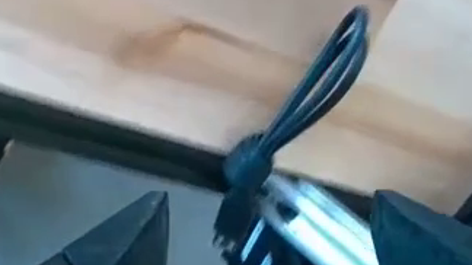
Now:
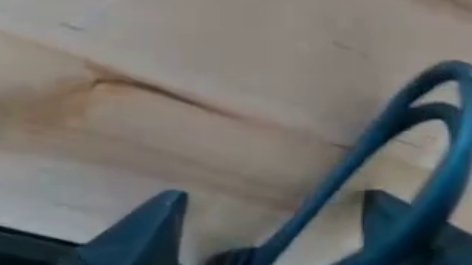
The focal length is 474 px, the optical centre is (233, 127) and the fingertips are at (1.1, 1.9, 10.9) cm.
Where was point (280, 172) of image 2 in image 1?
[277, 82]
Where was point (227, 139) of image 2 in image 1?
[250, 61]
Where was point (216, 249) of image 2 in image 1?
[243, 136]
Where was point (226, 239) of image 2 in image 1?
[248, 126]
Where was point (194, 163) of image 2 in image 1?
[233, 78]
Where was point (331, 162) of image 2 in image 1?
[303, 75]
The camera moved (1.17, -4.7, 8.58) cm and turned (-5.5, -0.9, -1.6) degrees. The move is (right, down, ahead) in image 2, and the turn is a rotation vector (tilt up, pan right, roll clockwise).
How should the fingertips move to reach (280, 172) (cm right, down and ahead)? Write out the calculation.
Same point in image 1: (277, 82)
Lens distortion: small
With the camera's turn undone = (277, 82) rotated by (5.5, 0.9, 1.6) degrees = (287, 37)
Disparity in y = 37 − 172 = -135 px
Pixels from centre = 37 − 127 = -90 px
Depth = (focal length × move down − pixels from centre × move ahead) ÷ disparity = (474 × (-4.7) − (-90) × 8.58) ÷ (-135) = (-2227.8 − (-772.2)) ÷ (-135) = -1455.6 ÷ (-135) = 10.8 cm
Right of the camera = (x − centre x) × depth ÷ focal length = (280 − 233) × 10.8 ÷ 474 = 1.1 cm
Down from the camera = (y − centre y) × depth ÷ focal length = (172 − 127) × 10.8 ÷ 474 = 1.0 cm
Offset = (right, down, depth) − fingertips = (1.1, 1.0, 10.8) − (1.1, 1.9, 10.9) = (0.0, -0.9, -0.1) cm
Between the fingers? yes
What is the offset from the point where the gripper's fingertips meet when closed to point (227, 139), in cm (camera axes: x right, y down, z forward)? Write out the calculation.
Same point in image 1: (250, 61)
Lens distortion: small
With the camera's turn undone = (250, 61) rotated by (5.5, 0.9, 1.6) degrees = (260, 14)
Disparity in y = 14 − 139 = -125 px
Pixels from centre = 14 − 127 = -113 px
Depth = (focal length × move down − pixels from centre × move ahead) ÷ disparity = (474 × (-4.7) − (-113) × 8.58) ÷ (-125) = (-2227.8 − (-969.54)) ÷ (-125) = -1258.26 ÷ (-125) = 10.1 cm
Right of the camera = (x − centre x) × depth ÷ focal length = (227 − 233) × 10.1 ÷ 474 = -0.1 cm
Down from the camera = (y − centre y) × depth ÷ focal length = (139 − 127) × 10.1 ÷ 474 = 0.3 cm
Offset = (right, down, depth) − fingertips = (-0.1, 0.3, 10.1) − (1.1, 1.9, 10.9) = (-1.2, -1.6, -0.8) cm
Between the fingers? maybe
